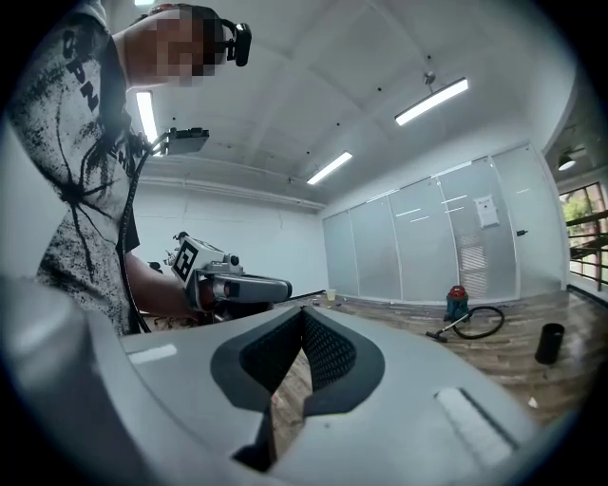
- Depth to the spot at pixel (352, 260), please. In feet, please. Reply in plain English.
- The distance between the camera and the spot at pixel (352, 260) comes out to 11.9 ft.
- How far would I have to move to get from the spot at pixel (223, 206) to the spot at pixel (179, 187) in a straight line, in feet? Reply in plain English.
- The vector from the spot at pixel (223, 206) to the spot at pixel (179, 187) has a length of 4.0 ft.
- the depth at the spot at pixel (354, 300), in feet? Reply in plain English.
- The spot at pixel (354, 300) is at a depth of 10.7 ft.
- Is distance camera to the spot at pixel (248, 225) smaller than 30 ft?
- Yes.
